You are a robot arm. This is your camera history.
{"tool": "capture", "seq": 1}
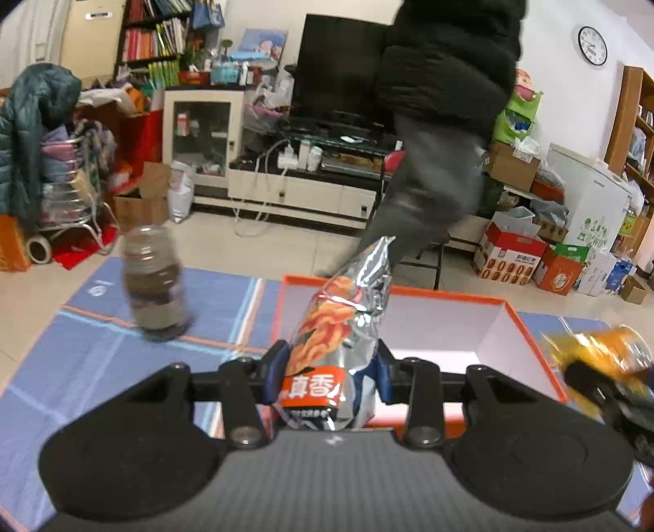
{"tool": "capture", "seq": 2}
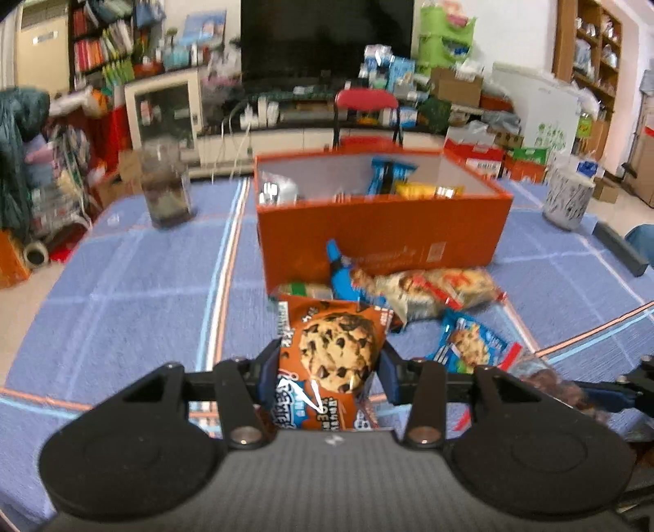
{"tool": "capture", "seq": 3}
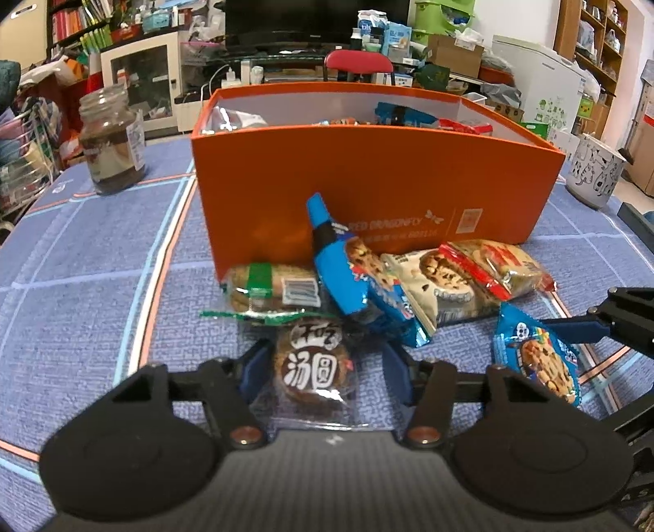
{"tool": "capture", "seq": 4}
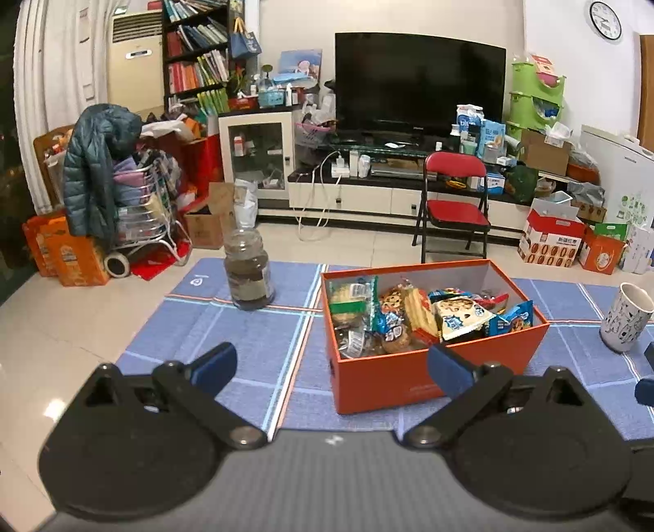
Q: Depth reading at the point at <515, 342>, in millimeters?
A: 324 mm from the camera.
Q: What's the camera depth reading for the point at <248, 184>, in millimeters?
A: Somewhere near 1614 mm.
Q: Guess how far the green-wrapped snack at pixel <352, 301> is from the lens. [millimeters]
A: 362 mm from the camera.
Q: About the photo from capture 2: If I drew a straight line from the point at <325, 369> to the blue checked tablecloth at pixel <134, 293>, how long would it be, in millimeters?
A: I get 302 mm.
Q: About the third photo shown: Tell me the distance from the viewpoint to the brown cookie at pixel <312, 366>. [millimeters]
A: I'd say 133 mm.
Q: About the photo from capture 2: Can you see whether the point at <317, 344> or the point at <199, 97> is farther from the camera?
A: the point at <199, 97>
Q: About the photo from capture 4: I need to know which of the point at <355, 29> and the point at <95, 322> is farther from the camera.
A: It's the point at <355, 29>.
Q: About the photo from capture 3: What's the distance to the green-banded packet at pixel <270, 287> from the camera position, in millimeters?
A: That's 146 mm.
